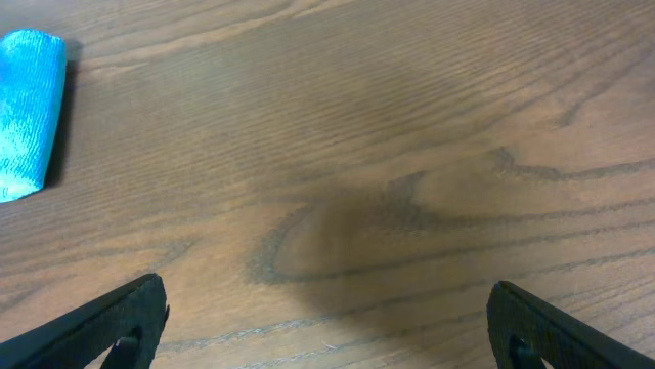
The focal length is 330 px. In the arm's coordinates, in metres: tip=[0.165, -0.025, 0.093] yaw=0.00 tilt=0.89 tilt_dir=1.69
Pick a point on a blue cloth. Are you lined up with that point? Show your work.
Blue cloth: pixel (33, 50)
Where the gripper would land if lowered vertically: (352, 325)
Offset right in the picture ≈ -0.263 m
Offset up in the picture ≈ 0.211 m
Picture right, in the arm's axes = (cos(yaw), sin(yaw)) = (cos(0.00), sin(0.00)) = (1.000, 0.000)
Picture up, in the arm's axes = (-sin(yaw), cos(yaw)) = (0.000, 1.000)
Move = offset right × picture right + offset up × picture up = -0.263 × (1.000, 0.000) + 0.211 × (0.000, 1.000) = (-0.263, 0.211) m
Target = tip + move = (0.165, -0.025) + (-0.263, 0.211) = (-0.098, 0.186) m
Length of the move = √((-0.263)² + 0.211²) = 0.337 m
Lined up (within 0.02 m)? 0.337 ≥ 0.02, so no
